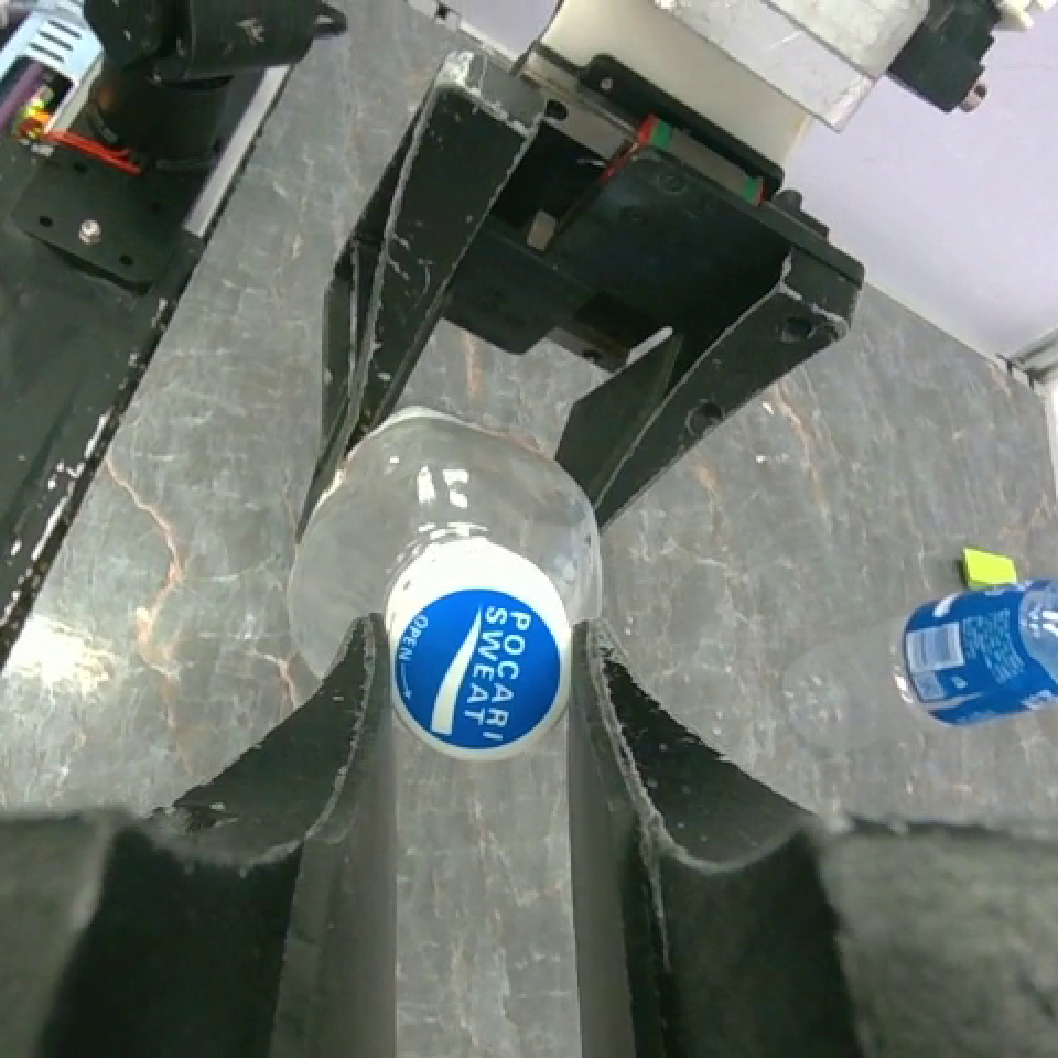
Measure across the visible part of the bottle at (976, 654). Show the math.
Actual span ≈ 6.3 cm
Endpoints: (964, 594), (990, 720)
Apparent span = √((990 − 964)² + (720 − 594)²) = 129 px
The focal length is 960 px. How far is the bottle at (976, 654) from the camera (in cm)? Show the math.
Depth = focal length × actual span ÷ apparent span = 960 × 6.3 ÷ 129 = 46.9 cm
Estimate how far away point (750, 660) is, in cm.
57.7
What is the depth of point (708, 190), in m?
0.197
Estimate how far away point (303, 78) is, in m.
0.584
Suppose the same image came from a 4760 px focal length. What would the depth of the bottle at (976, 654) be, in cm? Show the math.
Depth = focal length × actual span ÷ apparent span = 4760 × 6.3 ÷ 129 = 232.5 cm
